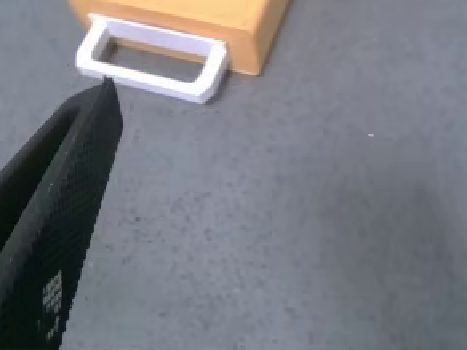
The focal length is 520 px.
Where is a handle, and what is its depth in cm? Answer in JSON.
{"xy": [109, 27], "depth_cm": 52.7}
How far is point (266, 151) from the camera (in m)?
0.492
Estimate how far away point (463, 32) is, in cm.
53.8
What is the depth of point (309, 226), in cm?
45.3
